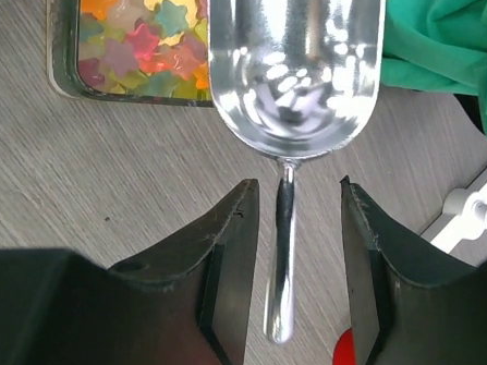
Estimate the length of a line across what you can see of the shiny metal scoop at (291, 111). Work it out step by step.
Actual size ≈ 5.3 cm
Edges: (219, 111), (372, 111)
Size in pixels = 372 - 219 = 153 px
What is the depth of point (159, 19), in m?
0.249
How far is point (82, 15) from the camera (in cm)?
21.1
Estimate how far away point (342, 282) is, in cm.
38.6
